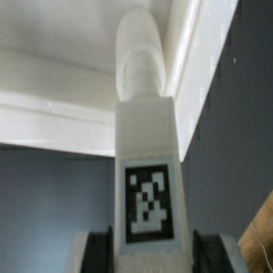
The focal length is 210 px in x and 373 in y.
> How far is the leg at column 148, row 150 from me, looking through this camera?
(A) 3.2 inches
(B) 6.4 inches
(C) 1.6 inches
(A)
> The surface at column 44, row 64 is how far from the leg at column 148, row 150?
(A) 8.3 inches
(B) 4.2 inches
(B)
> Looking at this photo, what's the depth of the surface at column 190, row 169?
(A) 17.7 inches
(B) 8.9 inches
(B)
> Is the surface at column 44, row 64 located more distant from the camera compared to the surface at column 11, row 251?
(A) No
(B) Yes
(A)
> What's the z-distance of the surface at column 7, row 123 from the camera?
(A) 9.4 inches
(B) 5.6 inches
(B)
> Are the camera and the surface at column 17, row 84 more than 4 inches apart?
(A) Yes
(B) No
(A)
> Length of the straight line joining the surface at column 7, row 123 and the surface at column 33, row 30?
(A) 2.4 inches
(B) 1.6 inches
(B)
